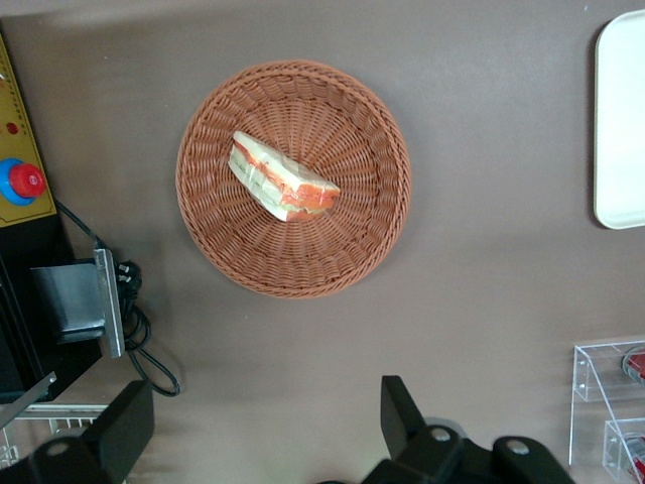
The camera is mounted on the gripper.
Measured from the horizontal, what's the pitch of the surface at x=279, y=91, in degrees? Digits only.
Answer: 60
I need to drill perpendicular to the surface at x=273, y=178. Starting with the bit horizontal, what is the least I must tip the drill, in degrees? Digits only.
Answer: 49
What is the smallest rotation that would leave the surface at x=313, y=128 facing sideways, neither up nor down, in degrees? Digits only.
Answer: 87
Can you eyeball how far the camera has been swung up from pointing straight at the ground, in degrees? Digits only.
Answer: 15
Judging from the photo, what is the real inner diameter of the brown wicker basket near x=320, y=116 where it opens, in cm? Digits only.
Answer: 27.6
